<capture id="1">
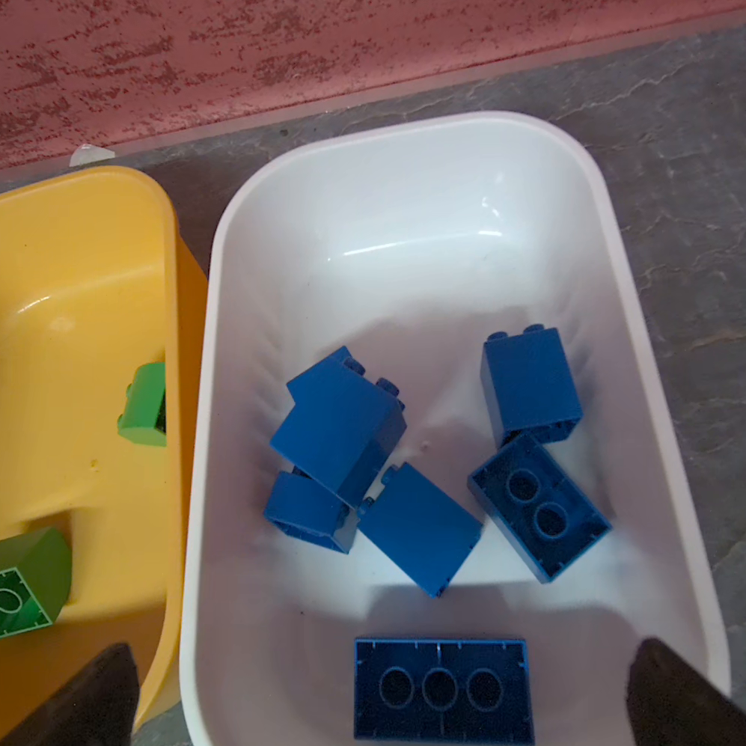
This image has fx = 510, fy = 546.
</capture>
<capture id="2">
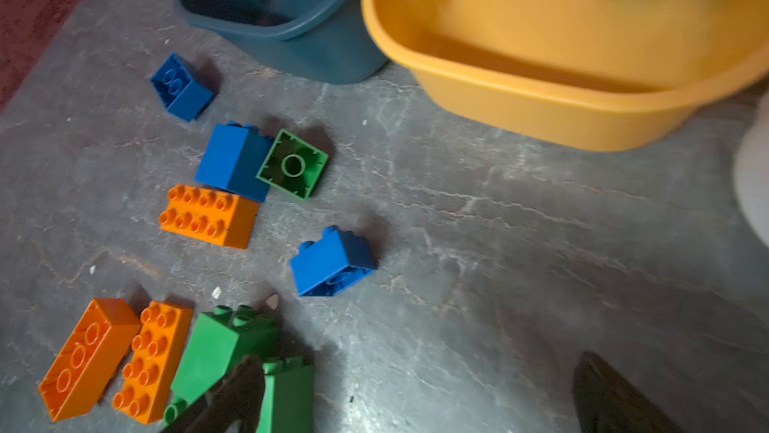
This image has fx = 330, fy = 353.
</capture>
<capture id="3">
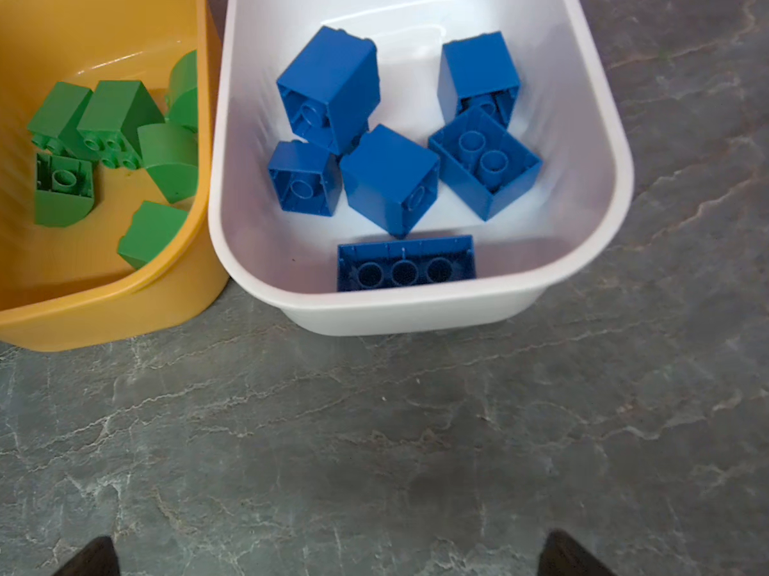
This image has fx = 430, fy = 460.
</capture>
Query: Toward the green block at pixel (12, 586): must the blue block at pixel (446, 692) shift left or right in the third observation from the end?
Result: Left
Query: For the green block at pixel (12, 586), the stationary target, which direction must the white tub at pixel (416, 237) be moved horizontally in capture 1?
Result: Left
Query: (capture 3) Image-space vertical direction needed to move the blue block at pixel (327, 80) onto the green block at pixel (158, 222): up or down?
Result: Down
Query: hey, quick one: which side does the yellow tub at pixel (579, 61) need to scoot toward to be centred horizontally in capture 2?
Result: Left
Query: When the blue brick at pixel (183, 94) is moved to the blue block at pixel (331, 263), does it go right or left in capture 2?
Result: Right
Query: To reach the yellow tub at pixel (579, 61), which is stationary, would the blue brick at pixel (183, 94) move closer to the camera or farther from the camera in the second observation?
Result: Closer
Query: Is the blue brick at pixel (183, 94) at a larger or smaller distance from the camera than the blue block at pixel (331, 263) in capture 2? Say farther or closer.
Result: Farther
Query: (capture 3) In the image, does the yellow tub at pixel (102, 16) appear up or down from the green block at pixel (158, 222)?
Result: Up
